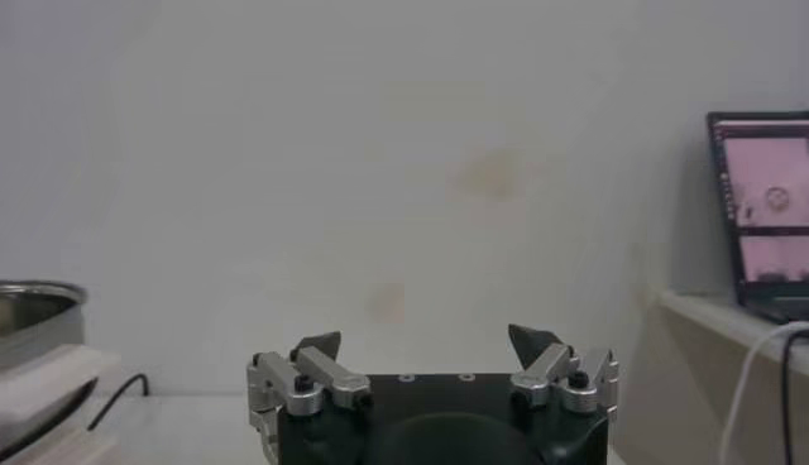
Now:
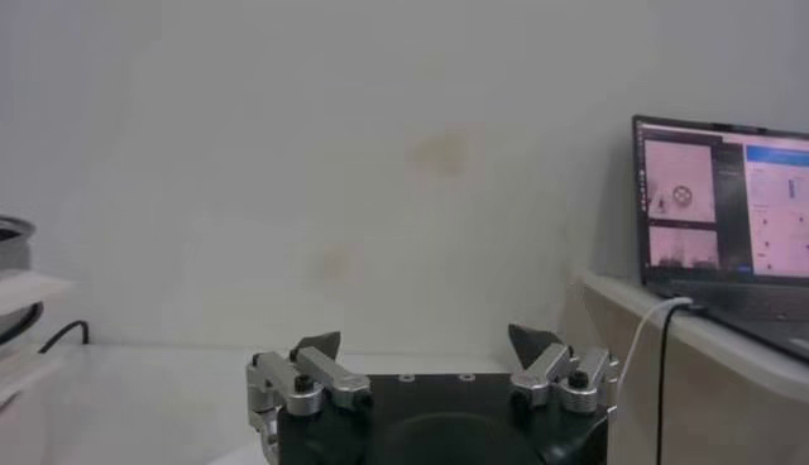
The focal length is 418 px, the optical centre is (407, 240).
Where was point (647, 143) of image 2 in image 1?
[728, 142]
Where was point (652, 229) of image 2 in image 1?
[745, 239]
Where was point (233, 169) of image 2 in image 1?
[278, 211]
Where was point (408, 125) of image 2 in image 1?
[455, 149]
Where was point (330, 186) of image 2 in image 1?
[378, 219]
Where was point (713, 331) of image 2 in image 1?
out of view
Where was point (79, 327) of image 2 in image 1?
[139, 381]
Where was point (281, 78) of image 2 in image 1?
[320, 114]
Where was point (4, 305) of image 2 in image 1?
[55, 389]
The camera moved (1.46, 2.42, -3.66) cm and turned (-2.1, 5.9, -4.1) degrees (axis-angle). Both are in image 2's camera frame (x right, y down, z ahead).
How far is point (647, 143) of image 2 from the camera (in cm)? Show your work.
Match in image 1: (728, 142)
Lens distortion: small
With the camera's turn undone = (728, 142) rotated by (2.1, -5.9, 4.1) degrees = (673, 154)
Disparity in x = 673 - 647 = 26 px
Pixels from centre = 673 - 407 = 266 px
Depth = (focal length × move right - pixels from centre × move ahead) / disparity = (418 × 1.46 - 266 × (-3.66)) / 26 = (610.28 - (-973.56)) / 26 = 1583.84 / 26 = 60.9 cm
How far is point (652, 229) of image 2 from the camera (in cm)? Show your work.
Match in image 1: (745, 239)
Lens distortion: small
With the camera's turn undone = (745, 239) rotated by (2.1, -5.9, 4.1) degrees = (679, 245)
Disparity in x = 679 - 652 = 27 px
Pixels from centre = 679 - 407 = 272 px
Depth = (focal length × move right - pixels from centre × move ahead) / disparity = (418 × 1.46 - 272 × (-3.66)) / 27 = (610.28 - (-995.52)) / 27 = 1605.8 / 27 = 59.5 cm
